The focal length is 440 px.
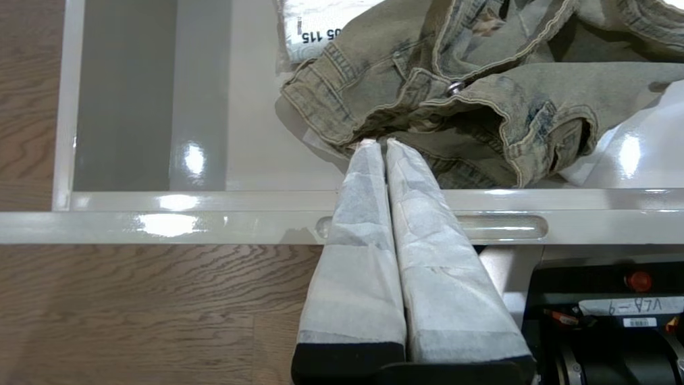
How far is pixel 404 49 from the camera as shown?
17.41 inches

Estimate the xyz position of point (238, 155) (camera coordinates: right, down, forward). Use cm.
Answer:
(-11.2, -4.0, 48.0)

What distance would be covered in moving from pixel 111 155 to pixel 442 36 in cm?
30.2

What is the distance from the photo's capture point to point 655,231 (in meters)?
0.230

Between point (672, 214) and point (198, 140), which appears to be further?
point (198, 140)

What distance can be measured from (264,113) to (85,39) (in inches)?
7.32

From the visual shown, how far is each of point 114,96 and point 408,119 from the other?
10.34 inches

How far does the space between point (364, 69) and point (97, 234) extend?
0.287 meters

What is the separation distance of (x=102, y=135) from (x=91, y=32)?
83 mm

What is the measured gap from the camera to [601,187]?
453 mm

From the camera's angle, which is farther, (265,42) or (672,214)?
(265,42)

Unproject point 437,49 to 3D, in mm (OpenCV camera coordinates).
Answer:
(81, -120, 366)

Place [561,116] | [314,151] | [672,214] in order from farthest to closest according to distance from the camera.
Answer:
[314,151], [561,116], [672,214]

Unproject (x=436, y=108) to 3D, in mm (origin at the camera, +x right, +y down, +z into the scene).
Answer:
(75, -66, 344)

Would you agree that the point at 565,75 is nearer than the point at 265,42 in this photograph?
Yes

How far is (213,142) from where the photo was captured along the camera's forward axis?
48.3 cm

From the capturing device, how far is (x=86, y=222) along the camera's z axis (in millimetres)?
263

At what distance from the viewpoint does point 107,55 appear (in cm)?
37.2

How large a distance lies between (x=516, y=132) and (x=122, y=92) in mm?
338

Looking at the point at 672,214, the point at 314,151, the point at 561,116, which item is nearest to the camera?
the point at 672,214

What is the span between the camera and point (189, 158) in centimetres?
48.3

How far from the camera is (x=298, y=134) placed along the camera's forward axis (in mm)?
478

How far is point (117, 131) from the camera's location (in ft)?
1.276
